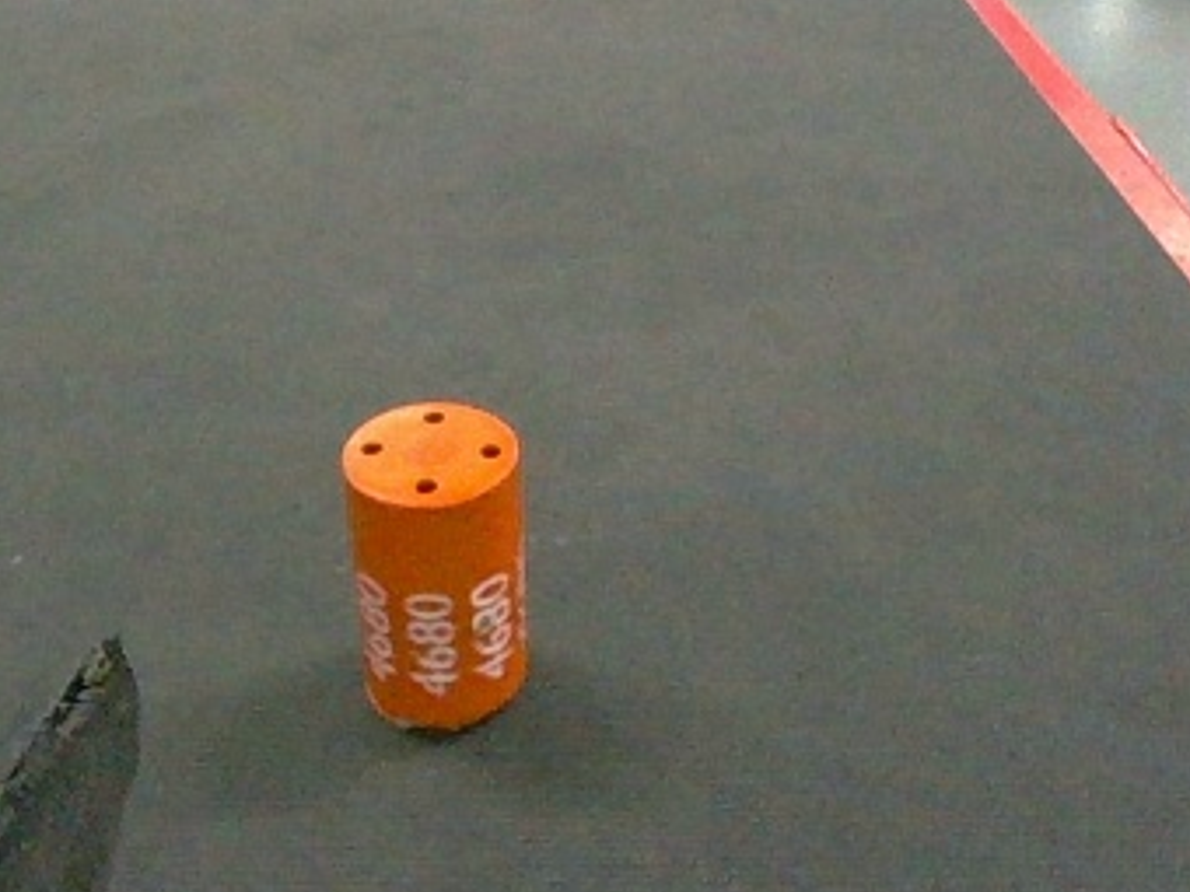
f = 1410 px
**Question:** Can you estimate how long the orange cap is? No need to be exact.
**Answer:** 0.09 m.

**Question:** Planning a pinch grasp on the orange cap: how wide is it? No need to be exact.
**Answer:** 0.04 m.

